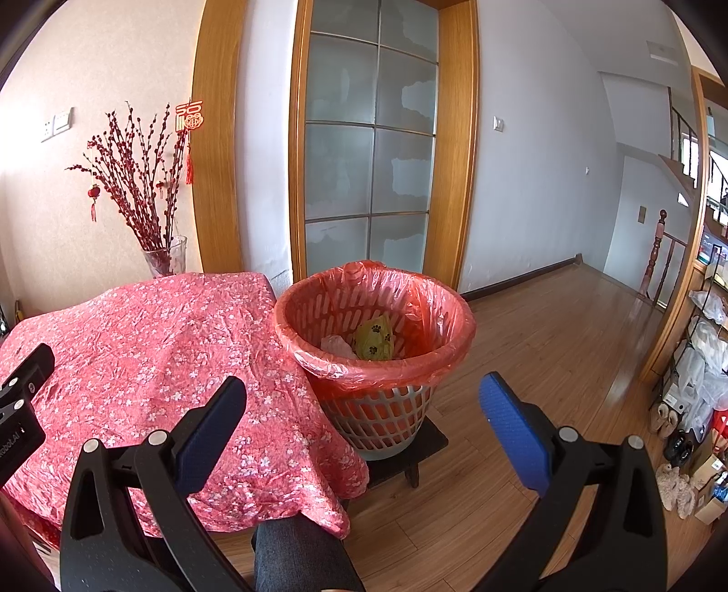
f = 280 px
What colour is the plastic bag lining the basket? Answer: The plastic bag lining the basket is red.
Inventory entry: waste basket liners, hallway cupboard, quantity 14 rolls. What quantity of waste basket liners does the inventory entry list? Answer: 14 rolls
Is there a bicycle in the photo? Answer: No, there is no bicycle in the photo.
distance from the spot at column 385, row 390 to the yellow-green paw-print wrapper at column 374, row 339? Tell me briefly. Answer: Just about 7.5in.
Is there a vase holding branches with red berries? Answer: Yes, a clear vase holds branches with red berries.
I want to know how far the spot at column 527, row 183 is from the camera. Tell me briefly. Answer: Maybe 67.2in.
